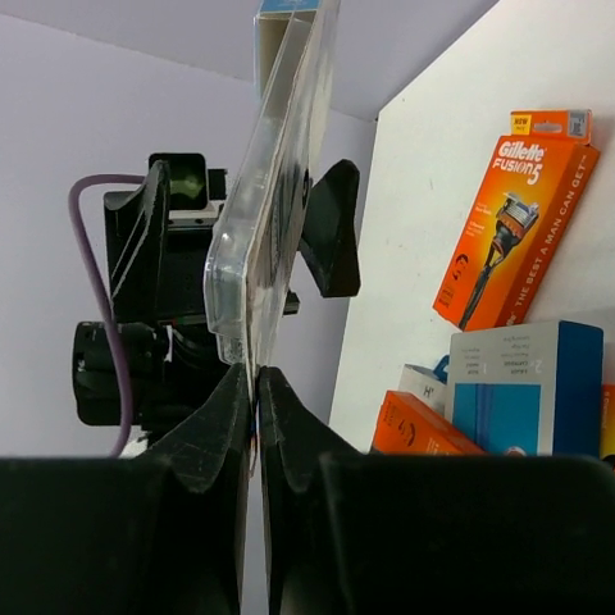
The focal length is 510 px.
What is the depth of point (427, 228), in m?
0.604
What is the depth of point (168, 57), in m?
0.786
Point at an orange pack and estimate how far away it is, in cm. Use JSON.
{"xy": [543, 163], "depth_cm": 40.1}
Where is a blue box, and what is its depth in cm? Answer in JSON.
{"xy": [523, 381], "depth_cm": 32.4}
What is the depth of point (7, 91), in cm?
73.1
